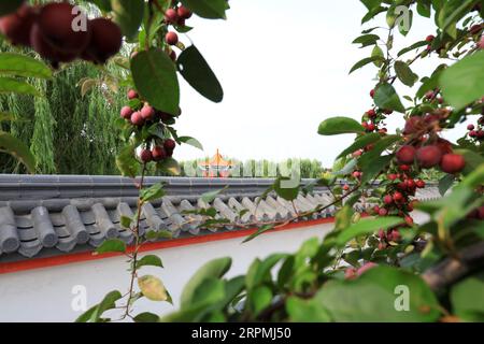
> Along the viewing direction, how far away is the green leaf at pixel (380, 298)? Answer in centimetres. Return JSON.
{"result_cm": 29.1}
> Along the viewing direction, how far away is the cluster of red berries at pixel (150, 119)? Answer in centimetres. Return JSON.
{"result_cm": 61.5}
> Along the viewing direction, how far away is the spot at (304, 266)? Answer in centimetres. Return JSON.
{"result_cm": 32.0}
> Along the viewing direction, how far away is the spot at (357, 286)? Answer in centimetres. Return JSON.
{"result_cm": 29.6}
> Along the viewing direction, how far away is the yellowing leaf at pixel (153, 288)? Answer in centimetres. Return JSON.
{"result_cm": 69.4}
